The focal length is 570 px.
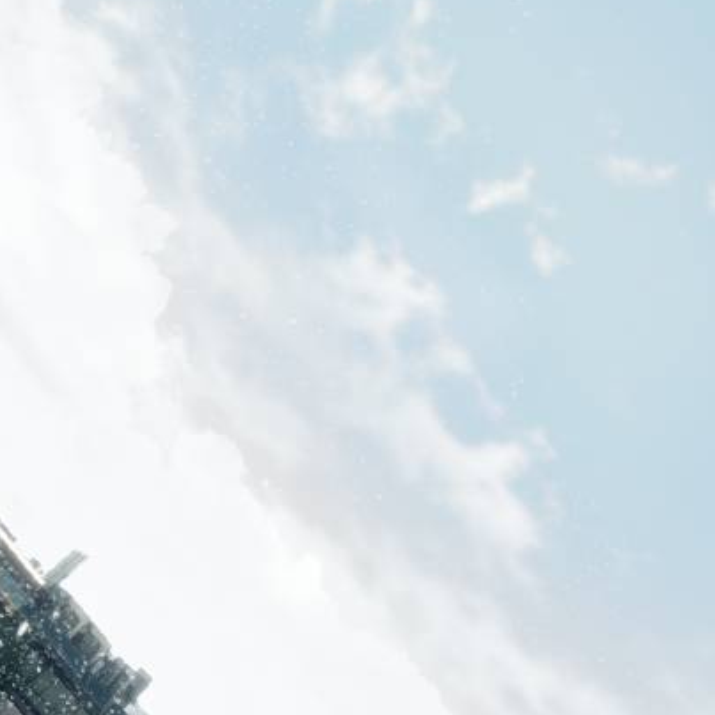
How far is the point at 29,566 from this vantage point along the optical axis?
30.4m

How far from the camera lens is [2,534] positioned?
29.8 m

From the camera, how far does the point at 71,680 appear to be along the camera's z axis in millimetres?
27760

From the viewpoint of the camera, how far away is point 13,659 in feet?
88.5

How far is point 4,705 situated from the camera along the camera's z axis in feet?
87.4

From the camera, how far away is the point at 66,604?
30.1 meters

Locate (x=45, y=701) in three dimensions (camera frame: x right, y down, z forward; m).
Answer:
(-14.08, 15.10, 27.53)

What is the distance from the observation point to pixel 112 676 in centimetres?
3141

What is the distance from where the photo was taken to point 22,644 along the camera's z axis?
1072 inches

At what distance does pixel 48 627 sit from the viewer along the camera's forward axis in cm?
2795
